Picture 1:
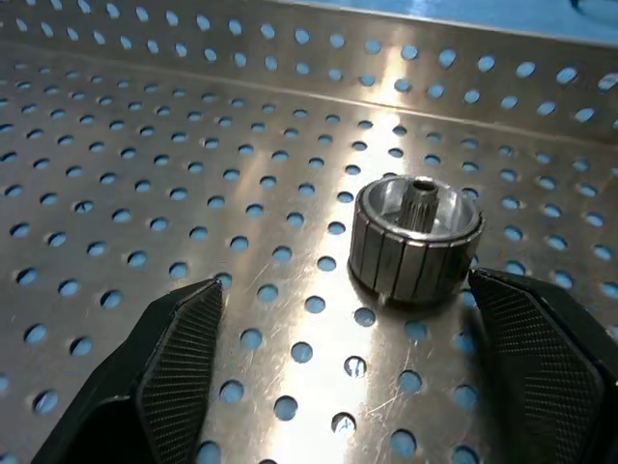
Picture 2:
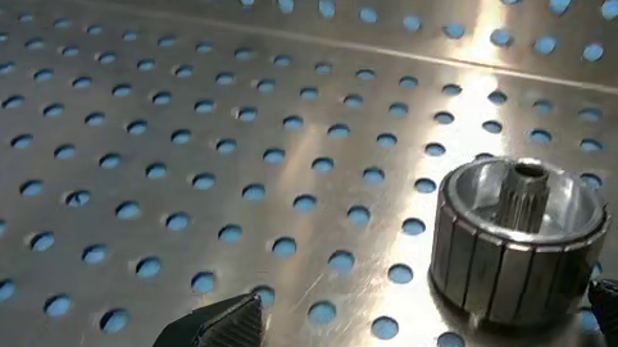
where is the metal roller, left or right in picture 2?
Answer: right
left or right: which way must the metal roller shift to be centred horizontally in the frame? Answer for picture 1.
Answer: left
